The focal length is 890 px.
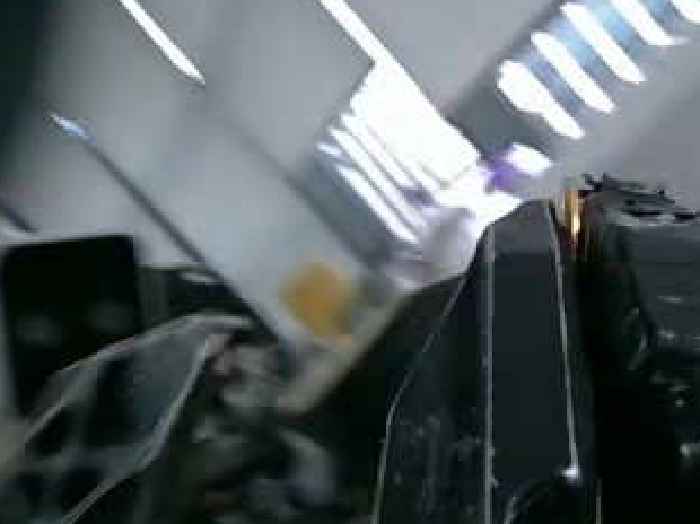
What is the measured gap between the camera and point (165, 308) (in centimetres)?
22.9

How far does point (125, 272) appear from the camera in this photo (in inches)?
8.95

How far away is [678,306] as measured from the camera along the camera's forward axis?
0.218 ft

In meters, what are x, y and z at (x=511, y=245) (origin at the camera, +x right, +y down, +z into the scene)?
(0.015, -0.001, 0.081)

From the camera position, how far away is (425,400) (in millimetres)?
70

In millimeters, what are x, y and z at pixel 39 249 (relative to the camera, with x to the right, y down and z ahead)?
(-71, -4, 221)

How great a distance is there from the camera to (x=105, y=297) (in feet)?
0.726

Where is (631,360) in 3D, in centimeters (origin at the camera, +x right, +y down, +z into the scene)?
(2.1, 0.7, 6.5)

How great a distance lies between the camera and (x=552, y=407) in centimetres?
6.1

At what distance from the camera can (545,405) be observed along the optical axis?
0.200 feet

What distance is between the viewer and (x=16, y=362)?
0.207m

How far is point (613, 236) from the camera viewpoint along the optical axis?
0.076 meters
